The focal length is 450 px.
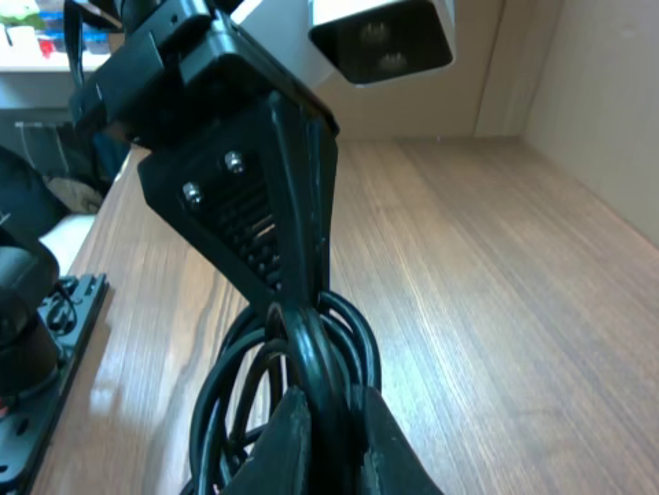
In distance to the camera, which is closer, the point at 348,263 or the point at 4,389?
the point at 4,389

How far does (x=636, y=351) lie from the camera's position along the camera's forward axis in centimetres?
46.6

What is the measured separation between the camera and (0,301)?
1.031 feet

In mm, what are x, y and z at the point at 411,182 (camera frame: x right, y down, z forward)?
(140, -112, 760)

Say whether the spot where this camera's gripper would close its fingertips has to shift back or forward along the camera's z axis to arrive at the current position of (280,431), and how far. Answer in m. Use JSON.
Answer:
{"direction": "back", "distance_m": 0.023}

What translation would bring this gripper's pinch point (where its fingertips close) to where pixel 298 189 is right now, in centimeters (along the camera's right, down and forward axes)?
(-1.2, -5.4, 5.4)

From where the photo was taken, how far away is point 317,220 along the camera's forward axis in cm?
16.0

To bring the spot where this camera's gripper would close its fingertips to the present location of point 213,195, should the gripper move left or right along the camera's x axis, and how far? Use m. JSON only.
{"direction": "left", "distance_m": 0.043}

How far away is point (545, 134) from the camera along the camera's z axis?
85.5 centimetres

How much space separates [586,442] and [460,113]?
2.187ft

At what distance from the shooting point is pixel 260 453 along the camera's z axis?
0.213 ft

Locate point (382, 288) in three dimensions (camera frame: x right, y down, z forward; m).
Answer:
(0.065, 0.049, 0.542)

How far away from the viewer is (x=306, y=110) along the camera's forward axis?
0.544 feet

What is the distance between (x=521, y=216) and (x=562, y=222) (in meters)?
0.061

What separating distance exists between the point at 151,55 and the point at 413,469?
13.7 centimetres

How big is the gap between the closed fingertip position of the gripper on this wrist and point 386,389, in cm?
34.9

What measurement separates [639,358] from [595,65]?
0.496 meters

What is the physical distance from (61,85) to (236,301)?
2027 mm

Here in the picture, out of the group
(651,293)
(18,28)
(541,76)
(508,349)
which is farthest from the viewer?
(18,28)

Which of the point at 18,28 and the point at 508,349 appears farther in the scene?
the point at 18,28

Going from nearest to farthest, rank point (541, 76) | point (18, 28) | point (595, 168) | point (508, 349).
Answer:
point (508, 349) → point (595, 168) → point (541, 76) → point (18, 28)

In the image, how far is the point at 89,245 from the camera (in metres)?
0.602

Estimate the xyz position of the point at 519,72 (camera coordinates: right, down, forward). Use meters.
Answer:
(0.365, -0.336, 0.841)

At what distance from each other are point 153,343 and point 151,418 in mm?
92

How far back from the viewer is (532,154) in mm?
860

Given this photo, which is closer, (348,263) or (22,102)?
(348,263)

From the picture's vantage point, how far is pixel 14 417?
366mm
